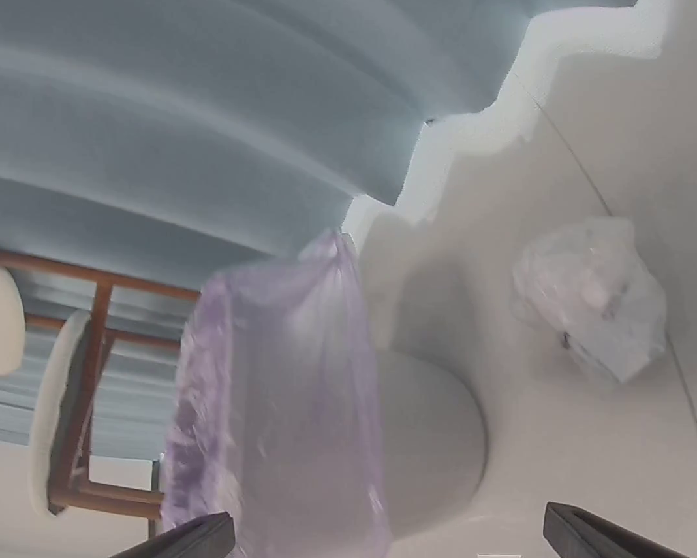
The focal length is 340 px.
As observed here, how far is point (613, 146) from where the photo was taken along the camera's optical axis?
23.9 cm

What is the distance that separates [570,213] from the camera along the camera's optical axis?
261mm

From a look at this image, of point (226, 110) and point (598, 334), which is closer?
point (598, 334)

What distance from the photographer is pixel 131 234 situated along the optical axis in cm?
57.5

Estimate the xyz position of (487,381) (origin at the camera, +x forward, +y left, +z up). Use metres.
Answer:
(0.284, -0.129, -0.093)

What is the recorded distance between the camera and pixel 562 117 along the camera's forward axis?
0.971 feet

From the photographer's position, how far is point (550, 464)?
0.661ft

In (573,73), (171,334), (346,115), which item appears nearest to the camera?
(573,73)

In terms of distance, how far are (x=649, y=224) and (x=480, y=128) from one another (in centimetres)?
25.5

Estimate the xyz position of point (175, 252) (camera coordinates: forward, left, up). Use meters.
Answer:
(0.611, 0.324, 0.058)

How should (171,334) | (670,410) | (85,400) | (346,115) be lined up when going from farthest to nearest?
1. (171,334)
2. (85,400)
3. (346,115)
4. (670,410)

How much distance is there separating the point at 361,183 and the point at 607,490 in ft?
1.34

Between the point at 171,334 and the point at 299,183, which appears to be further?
the point at 171,334

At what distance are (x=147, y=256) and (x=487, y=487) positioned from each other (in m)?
0.64

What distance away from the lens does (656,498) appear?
126 millimetres

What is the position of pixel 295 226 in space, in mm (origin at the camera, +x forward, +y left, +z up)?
(569, 88, 88)

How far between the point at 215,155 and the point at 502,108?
1.299ft

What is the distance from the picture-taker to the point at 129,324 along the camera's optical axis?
31.90 inches

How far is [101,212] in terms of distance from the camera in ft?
1.81

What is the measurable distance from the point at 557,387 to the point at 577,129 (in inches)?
9.74

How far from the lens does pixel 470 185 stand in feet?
1.27

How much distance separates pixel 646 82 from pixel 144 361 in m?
1.20

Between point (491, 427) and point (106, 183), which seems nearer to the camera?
point (491, 427)
